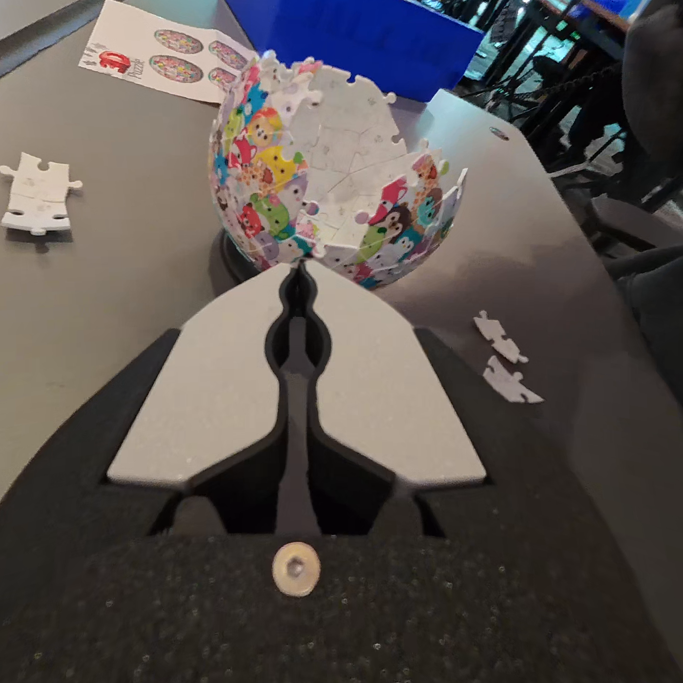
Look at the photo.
> nearer the camera? point (x=460, y=134) or point (x=307, y=486)
A: point (x=307, y=486) B: point (x=460, y=134)
A: point (x=307, y=486)
> Who is nearer to the camera, point (x=116, y=414) or point (x=511, y=20)?
A: point (x=116, y=414) B: point (x=511, y=20)
A: point (x=116, y=414)
> what is distance of point (x=565, y=141) to the camera
A: 243.6 inches B: 118.1 inches C: 502.3 inches
B: 118.1 inches
> Okay, point (x=312, y=429) versus point (x=303, y=504): which one's closer to the camera?
A: point (x=303, y=504) B: point (x=312, y=429)
B: point (x=312, y=429)
> how far apart point (x=460, y=134) and point (x=565, y=141)
A: 73.4 inches B: 124.5 inches
B: 124.5 inches
> Measure point (x=116, y=414) to point (x=307, y=486), straight line.
A: 4.8 inches B: 8.9 inches
A: 4.8 inches
